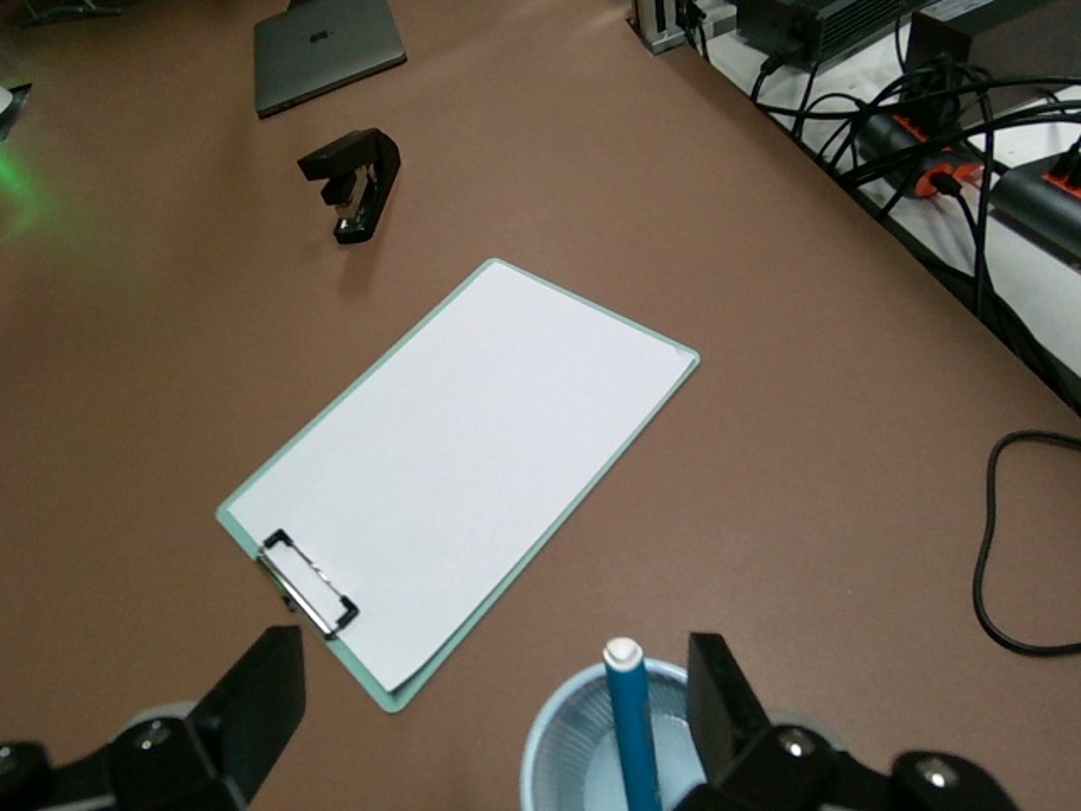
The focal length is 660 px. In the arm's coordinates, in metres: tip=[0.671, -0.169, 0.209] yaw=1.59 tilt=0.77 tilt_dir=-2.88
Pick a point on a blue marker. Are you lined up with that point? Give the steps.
Blue marker: pixel (634, 730)
Where the gripper would land, going straight down: (611, 754)
Error right in the image ≈ 0.019 m
Error up in the image ≈ 0.000 m
Image right, in the arm's axes = (cos(yaw), sin(yaw)) = (cos(1.59), sin(1.59)) = (-0.019, 1.000)
Image up, in the arm's axes = (-sin(yaw), cos(yaw)) = (-1.000, -0.019)
Move = error right · image right + error up · image up = 0.019 · (-0.019, 1.000) + 0.000 · (-1.000, -0.019) = (0.000, 0.019) m
New position = tip + move = (0.671, -0.169) + (0.000, 0.019) = (0.671, -0.150) m
Length of the move = √(0.000² + 0.019²) = 0.019 m
Lined up (within 0.02 m)? 0.019 < 0.02, so yes
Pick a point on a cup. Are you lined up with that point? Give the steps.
Cup: pixel (566, 752)
Where the gripper would land, going straight down: (611, 754)
Error right in the image ≈ -0.014 m
Error up in the image ≈ -0.003 m
Image right, in the arm's axes = (cos(yaw), sin(yaw)) = (cos(1.59), sin(1.59)) = (-0.019, 1.000)
Image up, in the arm's axes = (-sin(yaw), cos(yaw)) = (-1.000, -0.019)
Move = error right · image right + error up · image up = -0.014 · (-0.019, 1.000) + (-0.003) · (-1.000, -0.019) = (0.003, -0.014) m
New position = tip + move = (0.671, -0.169) + (0.003, -0.014) = (0.674, -0.183) m
Length of the move = √(0.003² + (-0.014)²) = 0.014 m
Lined up (within 0.02 m)? 0.014 < 0.02, so yes
